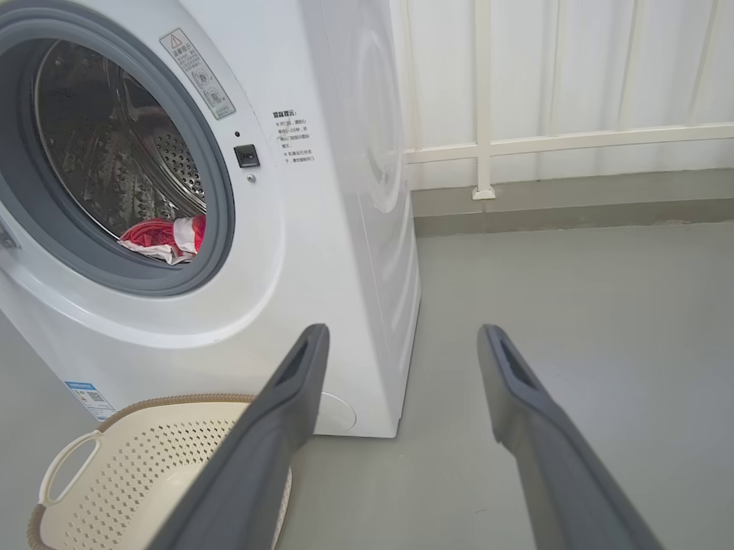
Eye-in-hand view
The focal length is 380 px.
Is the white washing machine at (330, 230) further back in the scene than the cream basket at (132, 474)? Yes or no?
No
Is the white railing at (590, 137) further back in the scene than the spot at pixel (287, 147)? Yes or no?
Yes
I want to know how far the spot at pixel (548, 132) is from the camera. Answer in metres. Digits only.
1.029
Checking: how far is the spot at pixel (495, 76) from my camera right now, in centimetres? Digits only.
98.9
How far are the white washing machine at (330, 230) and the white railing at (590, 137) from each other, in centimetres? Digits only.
95.4
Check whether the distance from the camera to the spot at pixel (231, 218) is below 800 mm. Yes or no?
Yes
